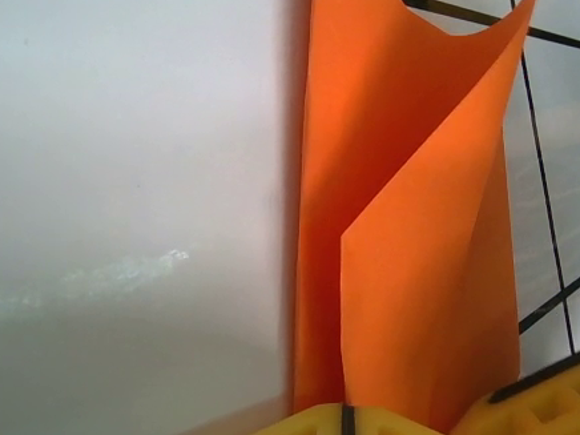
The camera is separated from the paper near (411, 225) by 4 in.
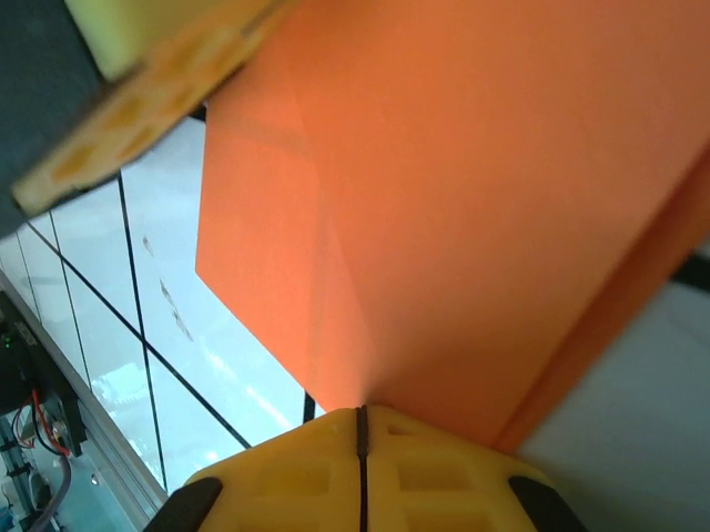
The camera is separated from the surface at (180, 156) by 5 in.
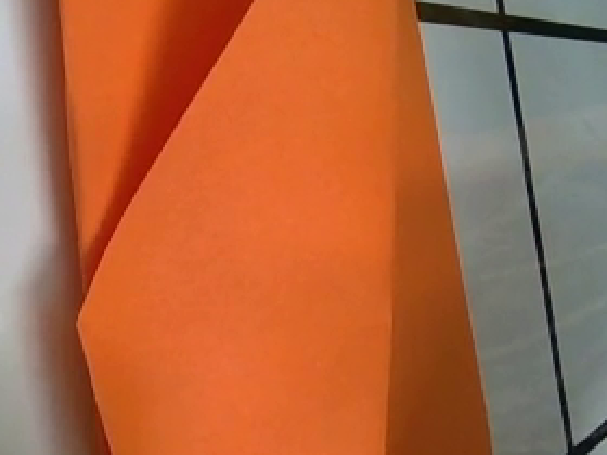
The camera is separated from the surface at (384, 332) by 5 in.
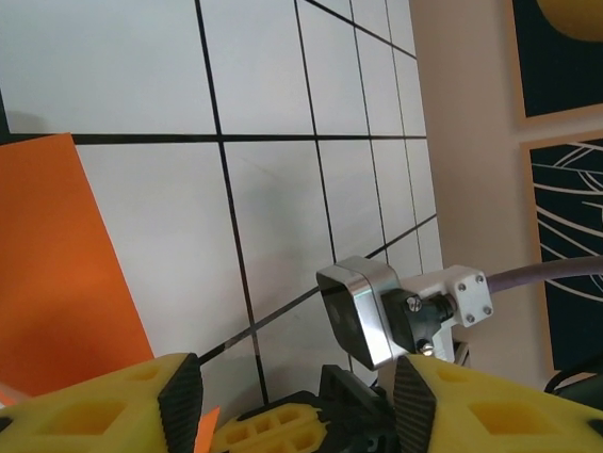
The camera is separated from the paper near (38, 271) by 5 in.
